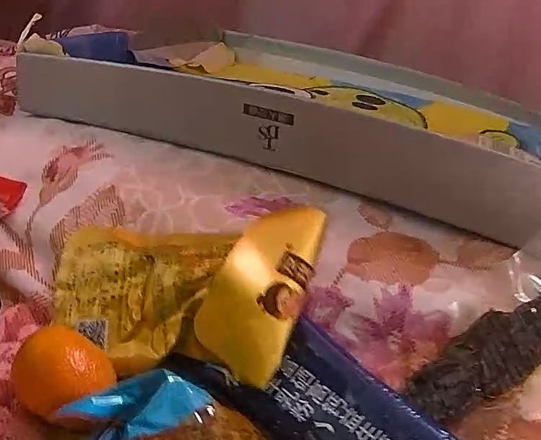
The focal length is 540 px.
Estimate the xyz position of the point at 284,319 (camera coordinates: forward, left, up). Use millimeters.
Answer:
(168, -4, -31)

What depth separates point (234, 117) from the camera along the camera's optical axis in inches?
9.57

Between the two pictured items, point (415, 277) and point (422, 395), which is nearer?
point (422, 395)

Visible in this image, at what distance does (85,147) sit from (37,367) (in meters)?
0.13

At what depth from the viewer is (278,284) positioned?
17.1 centimetres

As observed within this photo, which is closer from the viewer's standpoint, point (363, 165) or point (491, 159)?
point (491, 159)

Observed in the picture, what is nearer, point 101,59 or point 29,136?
point 29,136

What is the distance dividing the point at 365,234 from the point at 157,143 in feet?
0.37

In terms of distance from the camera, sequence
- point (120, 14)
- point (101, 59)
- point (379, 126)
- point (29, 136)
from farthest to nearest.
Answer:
point (120, 14) > point (101, 59) > point (29, 136) > point (379, 126)

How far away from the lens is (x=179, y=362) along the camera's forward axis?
17.5 centimetres

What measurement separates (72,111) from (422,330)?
0.21 meters

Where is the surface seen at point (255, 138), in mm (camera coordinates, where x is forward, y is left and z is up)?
(242, 6, 37)

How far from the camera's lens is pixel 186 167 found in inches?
9.65

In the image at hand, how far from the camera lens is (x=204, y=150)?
256 millimetres

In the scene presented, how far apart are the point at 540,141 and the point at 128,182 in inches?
12.90

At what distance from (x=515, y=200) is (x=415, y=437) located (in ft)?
0.34

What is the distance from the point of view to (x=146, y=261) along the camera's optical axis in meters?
0.20

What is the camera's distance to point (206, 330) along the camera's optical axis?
0.17 meters

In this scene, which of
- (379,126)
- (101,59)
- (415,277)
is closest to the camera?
(415,277)

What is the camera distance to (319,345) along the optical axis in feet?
0.58

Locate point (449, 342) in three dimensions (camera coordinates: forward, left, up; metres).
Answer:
(0.181, -0.064, -0.041)

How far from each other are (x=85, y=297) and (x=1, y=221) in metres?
0.07

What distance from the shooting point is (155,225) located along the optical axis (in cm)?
21.6
